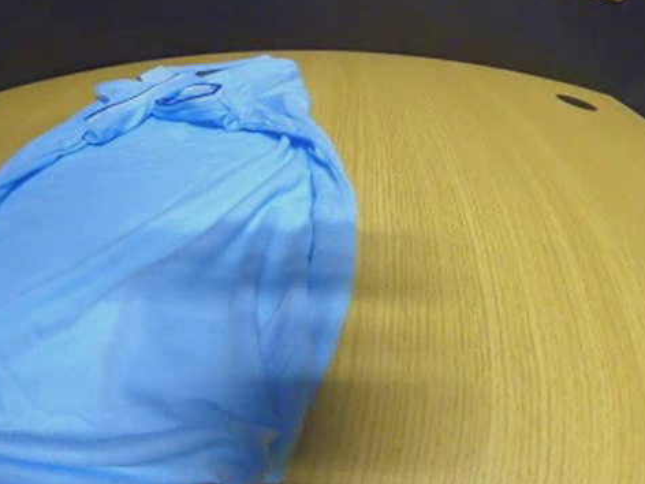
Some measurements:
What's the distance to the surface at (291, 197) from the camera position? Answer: It's about 26.2cm away.
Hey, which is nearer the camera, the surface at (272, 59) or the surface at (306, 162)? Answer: It's the surface at (306, 162).
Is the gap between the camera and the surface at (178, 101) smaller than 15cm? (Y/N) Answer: N.
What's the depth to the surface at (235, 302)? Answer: Estimated at 19.5cm.
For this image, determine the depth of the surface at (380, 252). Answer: It's roughly 23.5cm from the lens.
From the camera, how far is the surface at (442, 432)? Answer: Maybe 15.5cm.
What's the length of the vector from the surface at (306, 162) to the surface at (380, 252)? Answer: About 10.4cm apart.
